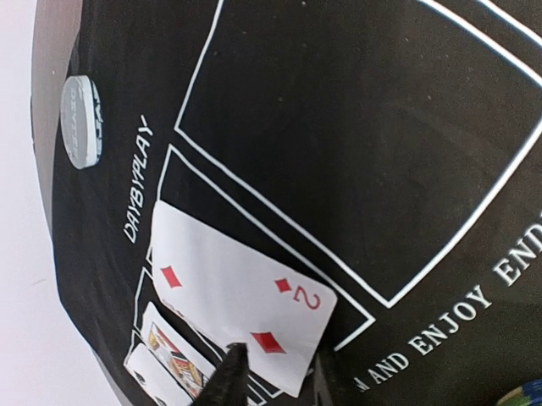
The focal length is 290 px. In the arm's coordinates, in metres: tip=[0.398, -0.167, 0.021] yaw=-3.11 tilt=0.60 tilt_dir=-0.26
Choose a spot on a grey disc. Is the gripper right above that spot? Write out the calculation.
Grey disc: pixel (82, 121)
Spot straight below the gripper: (282, 356)
Offset right in the image ≈ -0.128 m
Offset up in the image ≈ 0.092 m
Image right, in the arm's axes = (cos(yaw), sin(yaw)) = (cos(-3.11), sin(-3.11)) = (-1.000, -0.032)
Image up, in the arm's axes = (-sin(yaw), cos(yaw)) = (0.032, -1.000)
Move = offset right × image right + offset up × image up = -0.128 × (-1.000, -0.032) + 0.092 × (0.032, -1.000) = (0.131, -0.088) m
New position = tip + move = (0.398, -0.167) + (0.131, -0.088) = (0.529, -0.255) m
Distance to move = √(0.131² + (-0.088)²) = 0.158 m
Lined up (within 0.02 m)? 0.158 ≥ 0.02, so no
